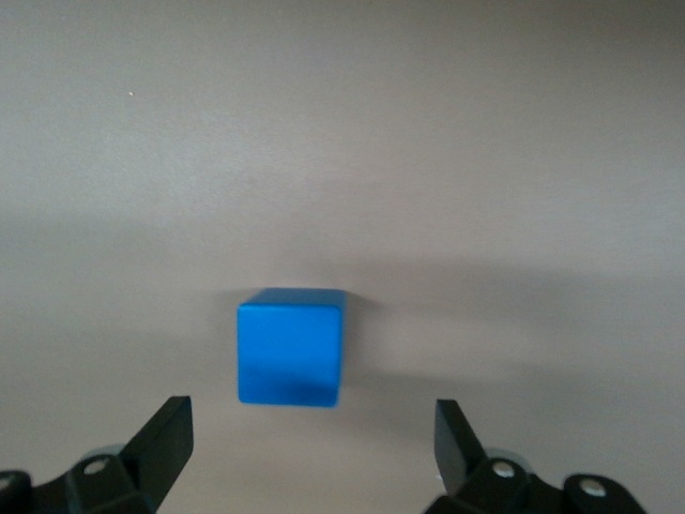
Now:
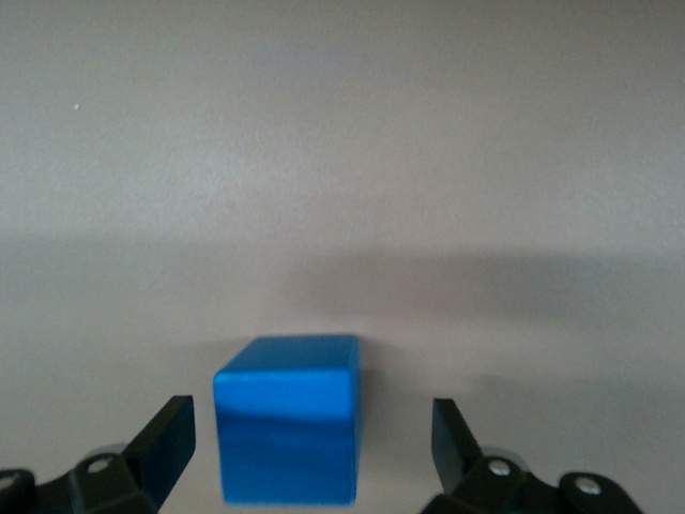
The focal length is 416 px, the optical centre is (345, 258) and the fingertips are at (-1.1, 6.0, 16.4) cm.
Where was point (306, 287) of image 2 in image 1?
[308, 251]
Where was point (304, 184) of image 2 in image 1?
[310, 169]
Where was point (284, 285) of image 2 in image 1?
[290, 248]
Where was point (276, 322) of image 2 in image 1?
[282, 277]
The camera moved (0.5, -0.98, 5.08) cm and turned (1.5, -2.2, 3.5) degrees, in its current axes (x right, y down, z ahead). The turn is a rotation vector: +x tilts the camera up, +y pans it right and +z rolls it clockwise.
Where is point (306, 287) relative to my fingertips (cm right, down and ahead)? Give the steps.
Same point in image 1: (308, 251)
Lens distortion: small
Corrected for the turn = (308, 251) rotated by (-1.5, 2.2, -3.5) degrees = (324, 264)
Disparity in y = 264 - 287 = -23 px
Pixels from centre = 264 - 258 = 6 px
Depth = (focal length · move down - pixels from centre · move ahead) / disparity = (416 · (-0.98) - 6 · 5.08) / (-23) = (-407.68 - 30.48) / (-23) = -438.16 / (-23) = 19.1 cm
Right of the camera = (x - centre x) · depth / focal length = (306 - 345) · 19.1 / 416 = -1.8 cm
Down from the camera = (y - centre y) · depth / focal length = (287 - 258) · 19.1 / 416 = 1.3 cm
Offset = (right, down, depth) - fingertips = (-1.8, 1.3, 19.1) - (-1.1, 6.0, 16.4) = (-0.7, -4.7, 2.7) cm
Between the fingers? no
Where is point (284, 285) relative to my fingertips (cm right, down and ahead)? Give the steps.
Same point in image 1: (290, 248)
Lens distortion: small
Corrected for the turn = (290, 248) rotated by (-1.5, 2.2, -3.5) degrees = (306, 262)
Disparity in y = 262 - 285 = -23 px
Pixels from centre = 262 - 258 = 4 px
Depth = (focal length · move down - pixels from centre · move ahead) / disparity = (416 · (-0.98) - 4 · 5.08) / (-23) = (-407.68 - 20.32) / (-23) = -428 / (-23) = 18.6 cm
Right of the camera = (x - centre x) · depth / focal length = (284 - 345) · 18.6 / 416 = -2.7 cm
Down from the camera = (y - centre y) · depth / focal length = (285 - 258) · 18.6 / 416 = 1.2 cm
Offset = (right, down, depth) - fingertips = (-2.7, 1.2, 18.6) - (-1.1, 6.0, 16.4) = (-1.6, -4.8, 2.2) cm
Between the fingers? no
